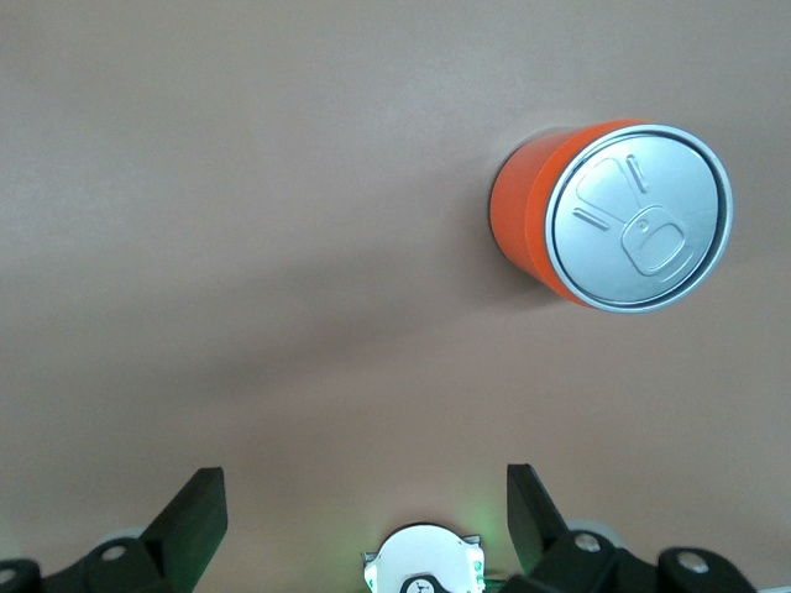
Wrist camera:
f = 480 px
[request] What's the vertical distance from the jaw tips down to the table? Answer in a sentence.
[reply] I'd estimate 475 mm.
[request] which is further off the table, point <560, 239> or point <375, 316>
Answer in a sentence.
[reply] It's point <560, 239>.
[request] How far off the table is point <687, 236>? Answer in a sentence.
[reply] Its height is 202 mm.
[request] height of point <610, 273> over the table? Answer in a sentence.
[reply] It's 202 mm up.
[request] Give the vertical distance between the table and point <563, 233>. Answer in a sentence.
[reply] It's 200 mm up.
